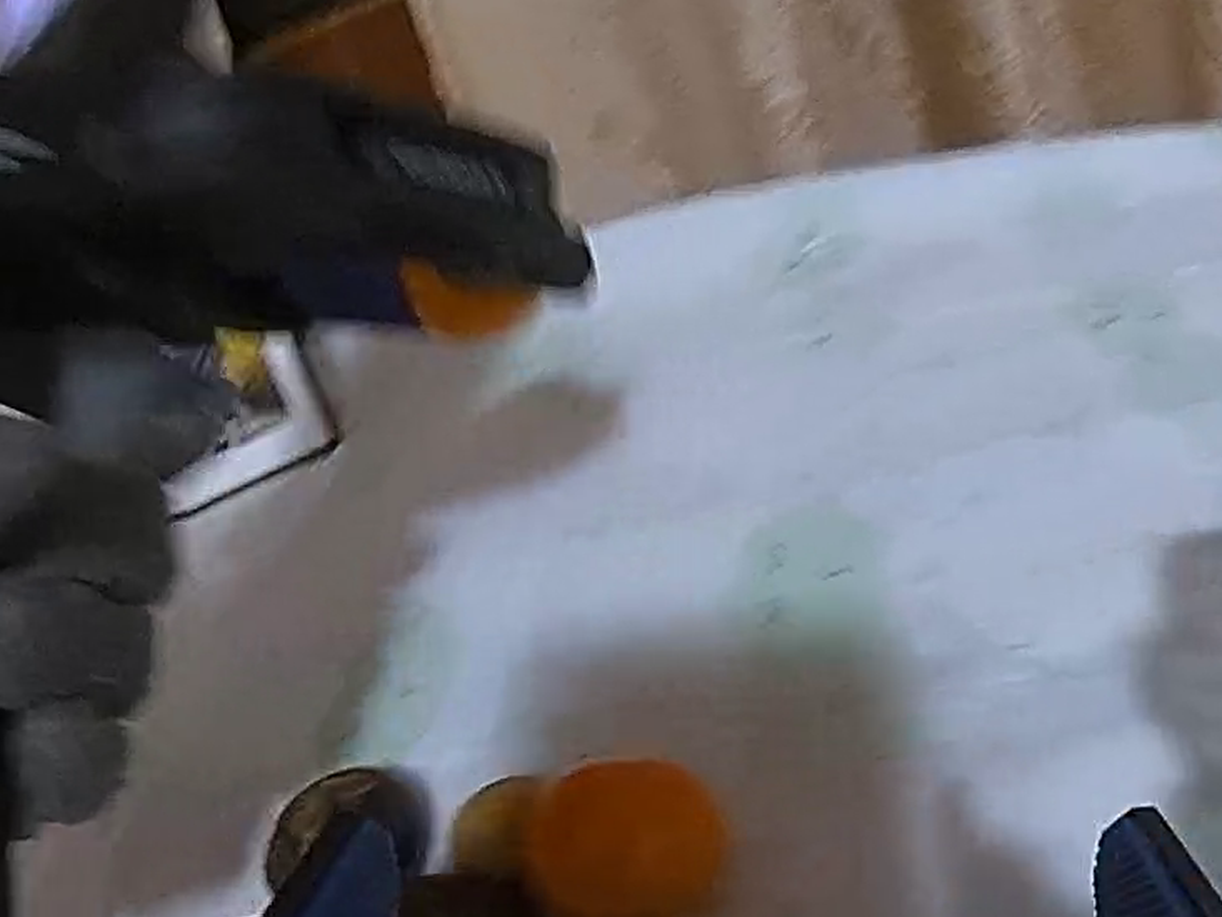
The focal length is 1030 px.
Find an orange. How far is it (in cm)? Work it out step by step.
Pixel: (622, 841)
Edges: (524, 848), (727, 848)
Size in the image = 727 - 524 = 203 px
Real size ~ 3.9 cm
Distance = focal length * real size / size in the image = 1030 * 3.9 / 203 = 19.8 cm
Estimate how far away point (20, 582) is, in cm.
12.5
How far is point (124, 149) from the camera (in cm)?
11.8
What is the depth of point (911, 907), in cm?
18.7
